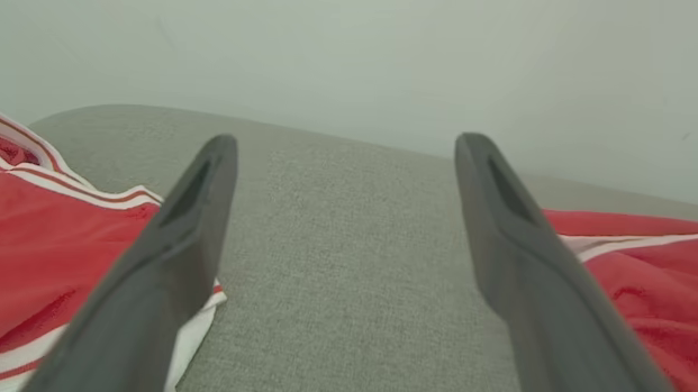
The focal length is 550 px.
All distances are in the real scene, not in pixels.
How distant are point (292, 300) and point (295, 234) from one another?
56 millimetres

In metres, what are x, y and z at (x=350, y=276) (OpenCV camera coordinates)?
(0.001, 0.044, 0.310)

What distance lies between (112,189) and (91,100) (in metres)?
0.364

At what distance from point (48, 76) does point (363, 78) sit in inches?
15.57

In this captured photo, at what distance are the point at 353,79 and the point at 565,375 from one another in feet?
1.813

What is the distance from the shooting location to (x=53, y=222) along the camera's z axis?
0.921ft

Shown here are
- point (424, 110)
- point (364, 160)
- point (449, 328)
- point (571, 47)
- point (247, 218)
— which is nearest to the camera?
point (449, 328)

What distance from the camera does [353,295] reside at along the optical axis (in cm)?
29.8

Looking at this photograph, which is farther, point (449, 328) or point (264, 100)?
point (264, 100)

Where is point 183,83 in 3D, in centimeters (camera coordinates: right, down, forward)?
(-19.3, -13.3, 63.5)

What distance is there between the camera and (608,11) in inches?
20.62

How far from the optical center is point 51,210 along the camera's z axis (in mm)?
287

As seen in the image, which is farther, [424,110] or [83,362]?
[424,110]

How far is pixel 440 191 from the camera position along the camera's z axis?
40.7 centimetres

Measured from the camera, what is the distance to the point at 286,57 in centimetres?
60.0

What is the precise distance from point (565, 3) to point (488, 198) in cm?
51.3

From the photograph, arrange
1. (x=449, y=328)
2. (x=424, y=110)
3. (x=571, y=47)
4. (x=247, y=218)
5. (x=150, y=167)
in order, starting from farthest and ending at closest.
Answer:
(x=424, y=110)
(x=571, y=47)
(x=150, y=167)
(x=247, y=218)
(x=449, y=328)

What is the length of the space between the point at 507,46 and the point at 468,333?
1.205ft

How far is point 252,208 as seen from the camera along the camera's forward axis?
35.7cm

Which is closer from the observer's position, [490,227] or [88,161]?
[490,227]

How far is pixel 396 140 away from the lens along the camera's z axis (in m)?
0.625

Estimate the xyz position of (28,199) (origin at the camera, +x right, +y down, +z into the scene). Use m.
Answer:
(-0.170, 0.002, 0.291)

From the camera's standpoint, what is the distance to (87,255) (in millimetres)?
253
